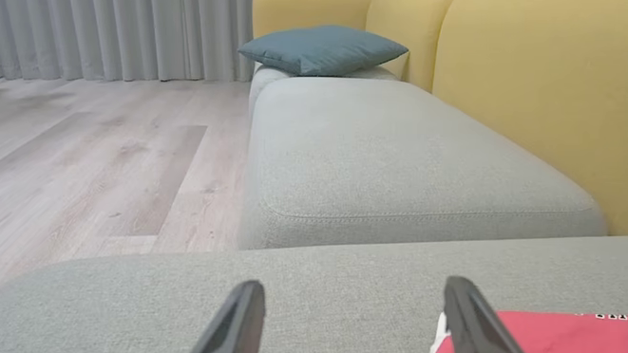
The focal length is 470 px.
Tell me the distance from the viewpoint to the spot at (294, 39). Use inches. 71.9
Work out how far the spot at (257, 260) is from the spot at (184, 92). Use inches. 117.7
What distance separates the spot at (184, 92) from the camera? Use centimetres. 326.8
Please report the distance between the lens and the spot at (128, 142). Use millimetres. 2130
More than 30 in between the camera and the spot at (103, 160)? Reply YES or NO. YES
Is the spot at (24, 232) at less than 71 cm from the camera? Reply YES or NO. NO
